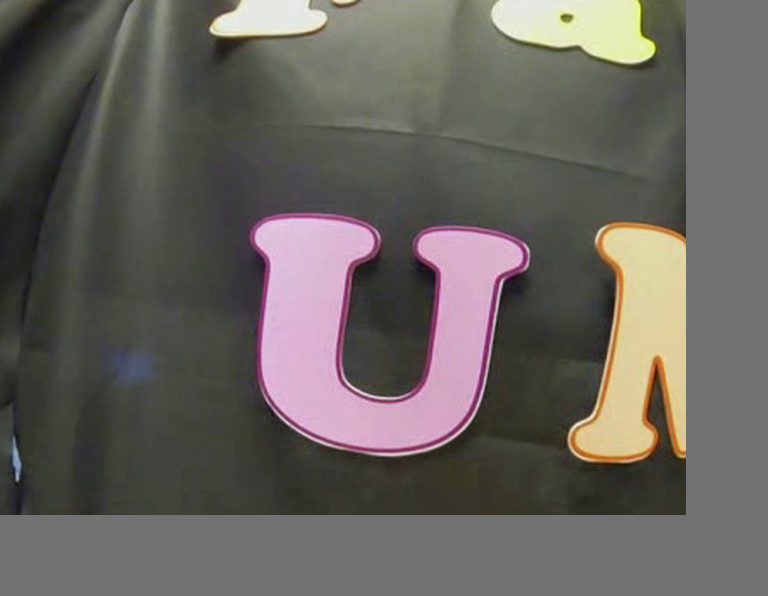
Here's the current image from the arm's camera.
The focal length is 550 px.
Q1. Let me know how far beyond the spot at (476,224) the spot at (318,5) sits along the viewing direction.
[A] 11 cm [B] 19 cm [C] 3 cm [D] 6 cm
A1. [A] 11 cm

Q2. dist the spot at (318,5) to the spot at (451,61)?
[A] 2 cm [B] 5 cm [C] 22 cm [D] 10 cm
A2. [C] 22 cm

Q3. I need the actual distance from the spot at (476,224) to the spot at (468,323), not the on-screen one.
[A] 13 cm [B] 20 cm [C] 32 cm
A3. [A] 13 cm

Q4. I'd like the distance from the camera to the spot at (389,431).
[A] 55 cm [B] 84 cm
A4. [A] 55 cm

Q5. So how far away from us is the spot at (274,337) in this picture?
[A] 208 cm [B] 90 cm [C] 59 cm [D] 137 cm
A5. [C] 59 cm

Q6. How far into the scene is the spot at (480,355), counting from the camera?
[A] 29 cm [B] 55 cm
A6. [B] 55 cm

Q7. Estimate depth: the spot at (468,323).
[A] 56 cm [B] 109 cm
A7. [A] 56 cm

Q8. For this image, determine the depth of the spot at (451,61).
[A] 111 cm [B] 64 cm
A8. [B] 64 cm

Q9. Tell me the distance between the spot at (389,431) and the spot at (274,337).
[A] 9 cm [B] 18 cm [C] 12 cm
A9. [B] 18 cm

